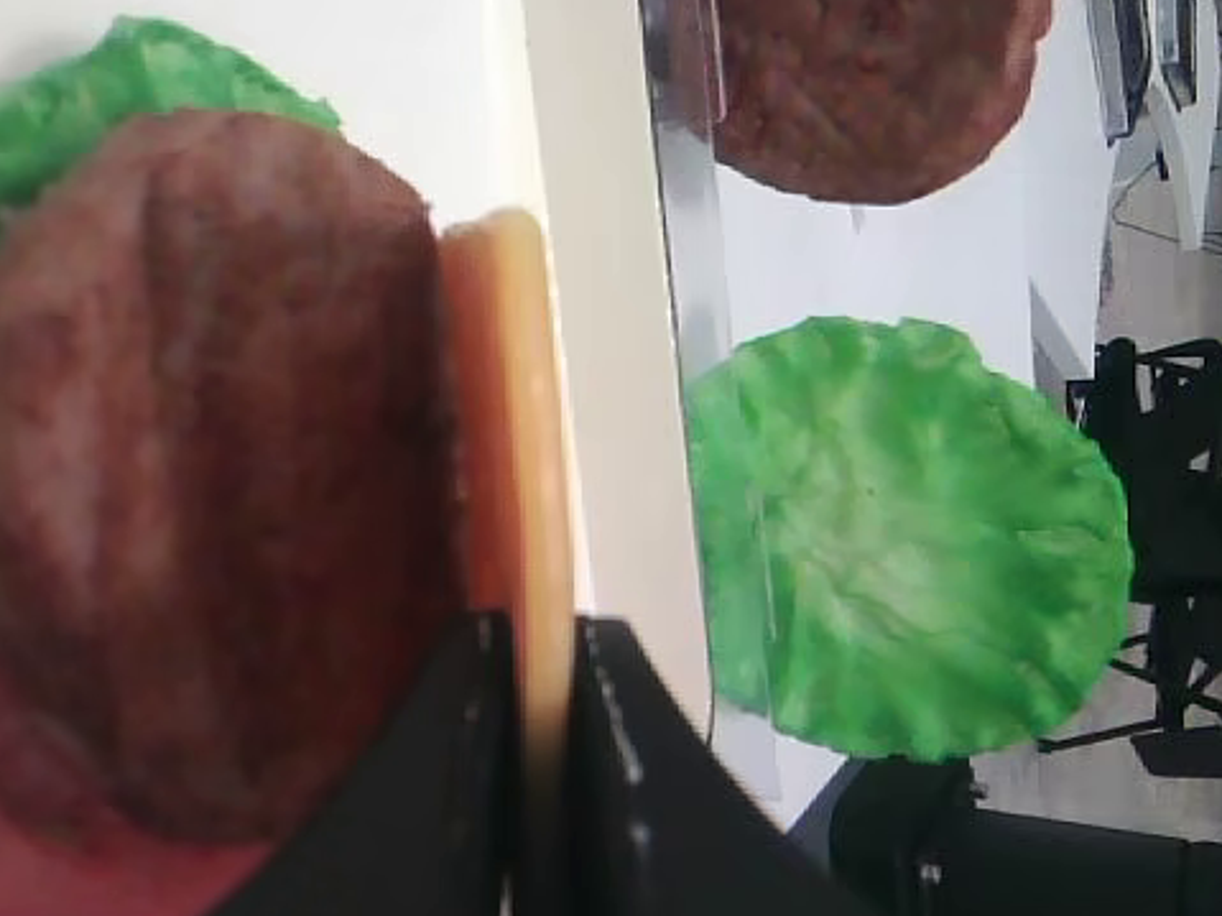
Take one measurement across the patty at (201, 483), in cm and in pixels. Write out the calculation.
Physical span ≈ 8.3 cm
Endpoints: (177, 116), (226, 839)
Apparent span = sqrt((226 - 177)^2 + (839 - 116)^2) = 725 px
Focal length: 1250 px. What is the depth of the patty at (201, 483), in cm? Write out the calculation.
Depth = focal length * physical span / apparent span = 1250 * 8.3 / 725 = 14.3 cm
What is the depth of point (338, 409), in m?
0.16
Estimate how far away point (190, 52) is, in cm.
16.4
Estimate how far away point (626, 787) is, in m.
0.09
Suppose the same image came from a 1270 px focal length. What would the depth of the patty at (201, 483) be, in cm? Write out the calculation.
Depth = focal length * physical span / apparent span = 1270 * 8.3 / 725 = 14.5 cm
